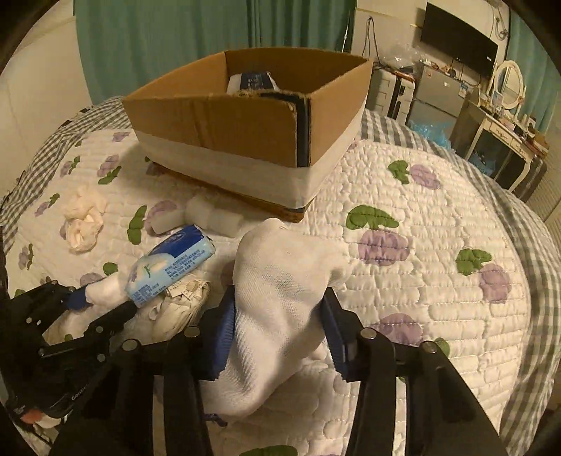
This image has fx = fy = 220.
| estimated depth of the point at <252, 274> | 0.108 m |
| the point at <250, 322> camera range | 0.098 m |
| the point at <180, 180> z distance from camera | 0.216 m |
